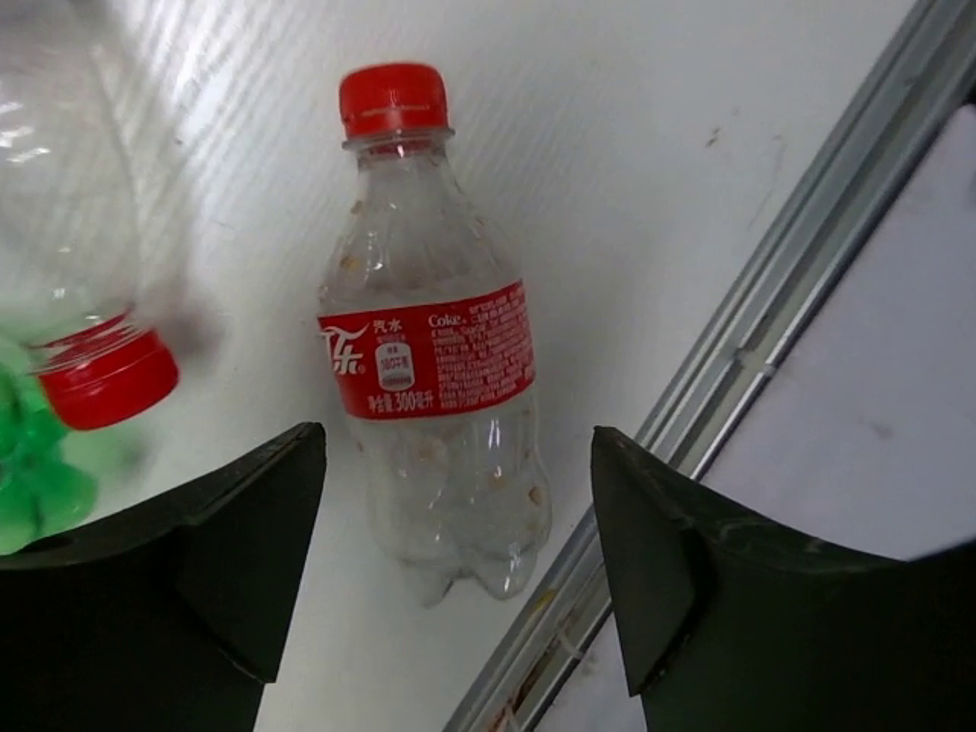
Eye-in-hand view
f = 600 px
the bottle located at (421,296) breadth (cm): 5.6
